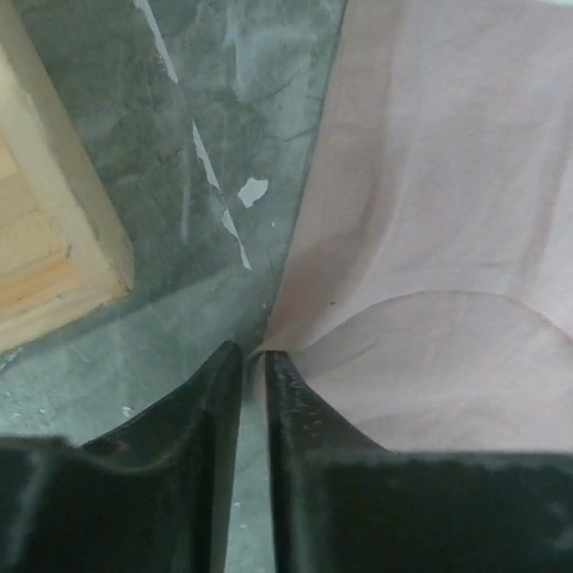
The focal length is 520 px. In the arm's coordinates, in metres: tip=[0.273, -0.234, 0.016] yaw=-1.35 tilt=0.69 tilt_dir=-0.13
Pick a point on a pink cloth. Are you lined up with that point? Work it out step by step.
Pink cloth: pixel (529, 305)
Spot straight below the gripper: (248, 344)
Error right in the picture ≈ 0.097 m
Error up in the picture ≈ 0.007 m
Picture right, in the arm's axes = (cos(yaw), sin(yaw)) = (cos(-1.35), sin(-1.35)) = (0.219, -0.976)
Picture up, in the arm's axes = (-sin(yaw), cos(yaw)) = (0.976, 0.219)
Move = error right × picture right + error up × picture up = 0.097 × (0.219, -0.976) + 0.007 × (0.976, 0.219) = (0.028, -0.093) m
New position = tip + move = (0.273, -0.234) + (0.028, -0.093) = (0.301, -0.327) m
Distance to move = √(0.028² + (-0.093)²) = 0.097 m
Lined up (within 0.02 m)? 0.097 ≥ 0.02, so no
